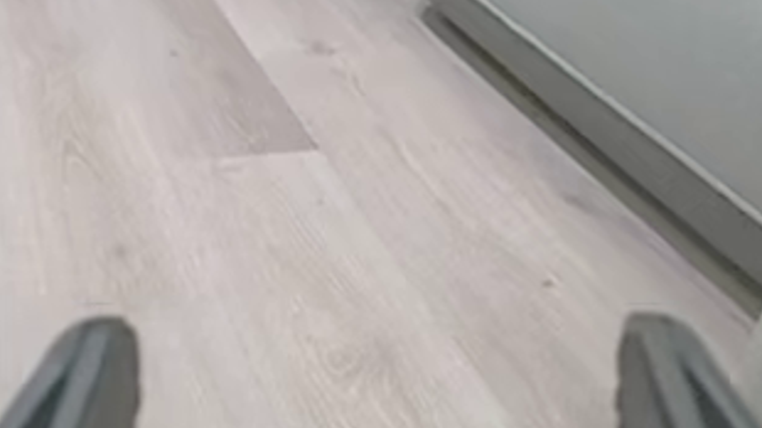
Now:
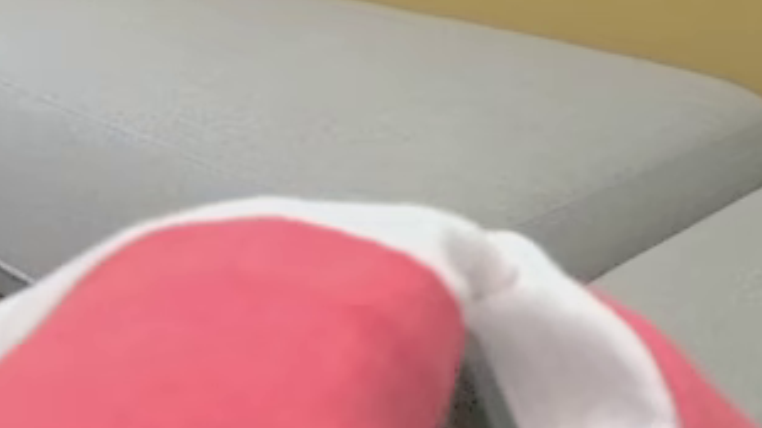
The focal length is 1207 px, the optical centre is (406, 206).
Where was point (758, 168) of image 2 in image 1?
out of view
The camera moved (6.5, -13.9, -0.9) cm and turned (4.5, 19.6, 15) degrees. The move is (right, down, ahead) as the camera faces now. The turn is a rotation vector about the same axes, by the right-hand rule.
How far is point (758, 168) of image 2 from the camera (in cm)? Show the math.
Same point in image 1: out of view, so can't triangulate
Estimated depth ≈ 117.6 cm
